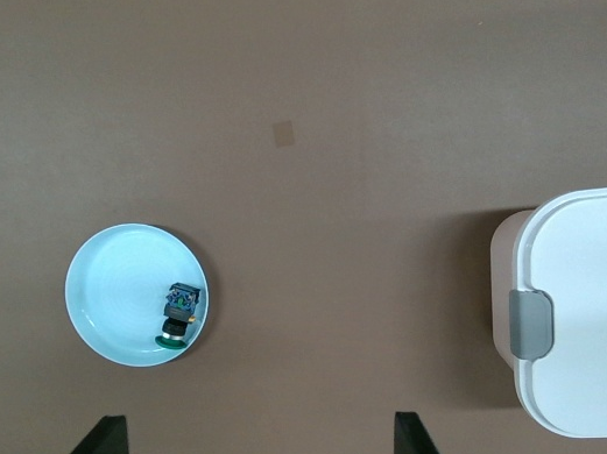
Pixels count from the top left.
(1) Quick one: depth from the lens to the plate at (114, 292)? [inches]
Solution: 23.2 in
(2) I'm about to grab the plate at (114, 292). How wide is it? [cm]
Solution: 18.7 cm
